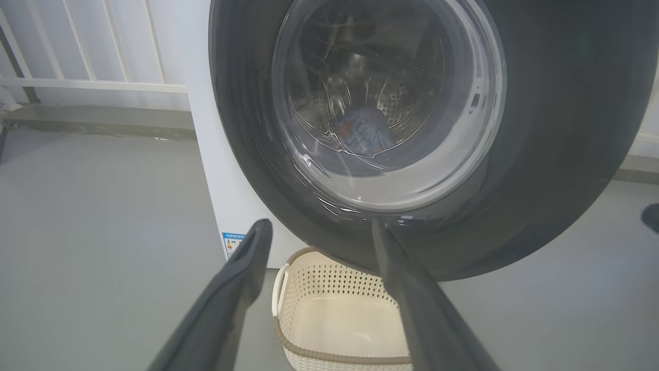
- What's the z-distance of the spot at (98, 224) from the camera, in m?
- roughly 0.726 metres
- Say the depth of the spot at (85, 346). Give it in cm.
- roughly 45.2 centimetres
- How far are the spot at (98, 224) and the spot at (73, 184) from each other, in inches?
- roughly 12.4 inches
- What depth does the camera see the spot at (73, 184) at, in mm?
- roughly 883 millimetres
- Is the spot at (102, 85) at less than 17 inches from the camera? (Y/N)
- N
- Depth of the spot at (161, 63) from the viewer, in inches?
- roughly 39.0 inches
